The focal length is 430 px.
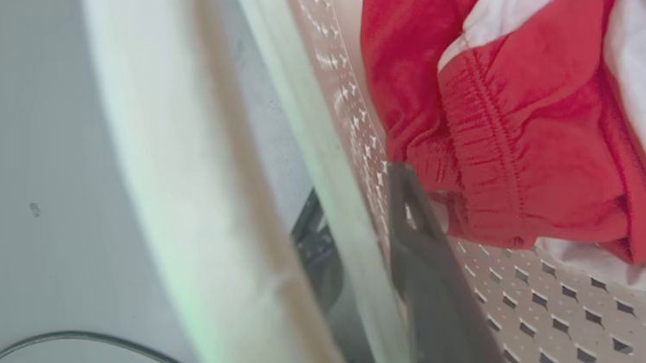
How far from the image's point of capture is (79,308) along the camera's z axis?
15.56 inches

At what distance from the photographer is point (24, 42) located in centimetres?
43.5

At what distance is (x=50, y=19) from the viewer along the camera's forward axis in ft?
1.411

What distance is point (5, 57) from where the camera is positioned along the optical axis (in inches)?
17.26

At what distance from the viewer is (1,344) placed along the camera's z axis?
417 millimetres

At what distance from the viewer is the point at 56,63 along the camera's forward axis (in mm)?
434

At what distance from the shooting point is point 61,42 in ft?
1.420

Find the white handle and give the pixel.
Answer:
[146,109]

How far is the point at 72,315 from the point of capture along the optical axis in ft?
1.308
